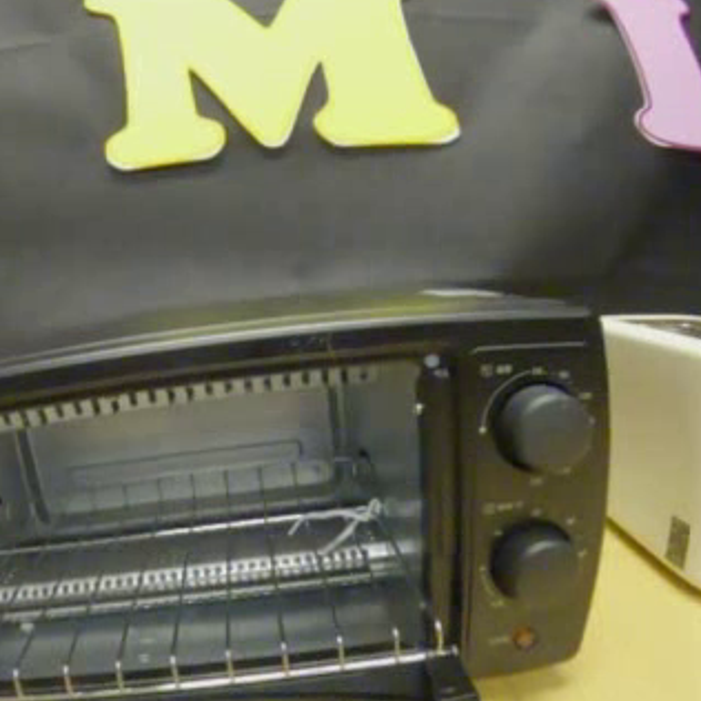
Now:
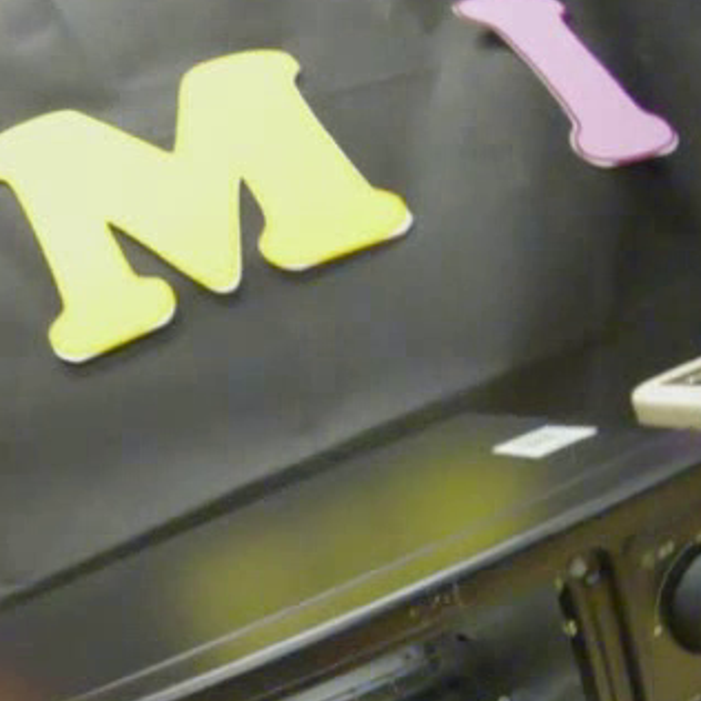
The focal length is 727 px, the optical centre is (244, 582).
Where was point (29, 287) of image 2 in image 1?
[102, 103]
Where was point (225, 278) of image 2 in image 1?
[275, 136]
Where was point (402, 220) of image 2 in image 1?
[449, 132]
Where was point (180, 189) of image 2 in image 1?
[263, 58]
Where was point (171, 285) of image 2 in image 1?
[226, 129]
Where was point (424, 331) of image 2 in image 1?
[434, 225]
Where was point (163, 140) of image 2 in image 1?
[263, 16]
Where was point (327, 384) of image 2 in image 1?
[331, 244]
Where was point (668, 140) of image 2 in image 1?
out of view
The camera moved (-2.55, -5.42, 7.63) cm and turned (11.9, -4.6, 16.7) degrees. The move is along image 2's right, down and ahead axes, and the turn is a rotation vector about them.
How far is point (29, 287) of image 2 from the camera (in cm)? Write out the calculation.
Same point in image 1: (102, 103)
Lens distortion: too large to triangulate
Estimated depth: about 55.5 cm
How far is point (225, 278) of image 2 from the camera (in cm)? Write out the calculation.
Same point in image 1: (275, 136)
Lens distortion: too large to triangulate
Estimated depth: about 56.0 cm
